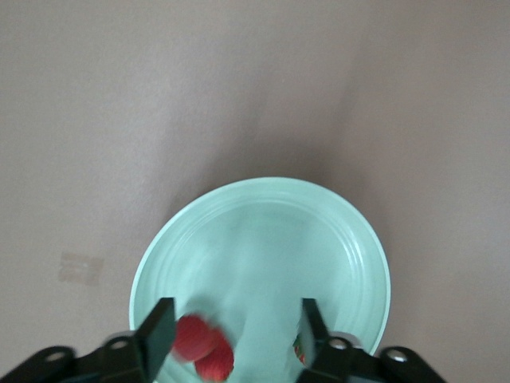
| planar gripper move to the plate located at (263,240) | Right: 1.5 centimeters, up: 1.9 centimeters. |
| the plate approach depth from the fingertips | 8.2 centimeters. |
